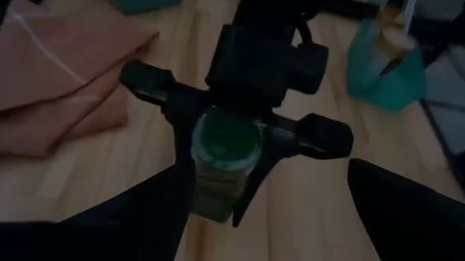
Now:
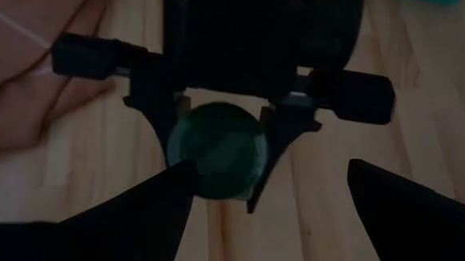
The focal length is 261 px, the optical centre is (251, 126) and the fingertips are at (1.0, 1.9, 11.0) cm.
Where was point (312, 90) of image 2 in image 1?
[297, 132]
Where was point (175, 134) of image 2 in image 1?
[196, 130]
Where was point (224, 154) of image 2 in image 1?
[230, 148]
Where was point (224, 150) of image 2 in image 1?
[231, 146]
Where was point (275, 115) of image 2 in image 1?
[265, 141]
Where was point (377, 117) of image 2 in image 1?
[340, 149]
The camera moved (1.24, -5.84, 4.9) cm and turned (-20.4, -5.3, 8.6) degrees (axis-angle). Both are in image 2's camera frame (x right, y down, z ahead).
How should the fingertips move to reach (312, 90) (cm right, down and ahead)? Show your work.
Same point in image 1: (297, 132)
Lens distortion: small
With the camera's turn undone = (297, 132) rotated by (20.4, 5.3, -8.6) degrees = (319, 25)
Parallax in y = 25 - 90 = -65 px
Pixels from centre = 25 - 126 = -101 px
Depth = (focal length * move down - pixels from centre * move ahead) / parallax = (261 * (-5.84) - (-101) * 4.9) / (-65) = (-1524.24 - (-494.9)) / (-65) = -1029.34 / (-65) = 15.8 cm
Right of the camera = (x - centre x) * depth / focal length = (312 - 251) * 15.8 / 261 = 3.7 cm
Down from the camera = (y - centre y) * depth / focal length = (90 - 126) * 15.8 / 261 = -2.2 cm
Offset = (right, down, depth) - fingertips = (3.7, -2.2, 15.8) - (1.0, 1.9, 11.0) = (2.7, -4.1, 4.8) cm
Between the fingers? no
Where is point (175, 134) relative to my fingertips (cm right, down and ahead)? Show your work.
Same point in image 1: (196, 130)
Lens distortion: small
With the camera's turn undone = (196, 130) rotated by (20.4, 5.3, -8.6) degrees = (213, 41)
Parallax in y = 41 - 134 = -93 px
Pixels from centre = 41 - 126 = -85 px
Depth = (focal length * move down - pixels from centre * move ahead) / parallax = (261 * (-5.84) - (-85) * 4.9) / (-93) = (-1524.24 - (-416.5)) / (-93) = -1107.74 / (-93) = 11.9 cm
Right of the camera = (x - centre x) * depth / focal length = (175 - 251) * 11.9 / 261 = -3.5 cm
Down from the camera = (y - centre y) * depth / focal length = (134 - 126) * 11.9 / 261 = 0.4 cm
Offset = (right, down, depth) - fingertips = (-3.5, 0.4, 11.9) - (1.0, 1.9, 11.0) = (-4.5, -1.5, 0.9) cm
Between the fingers? maybe
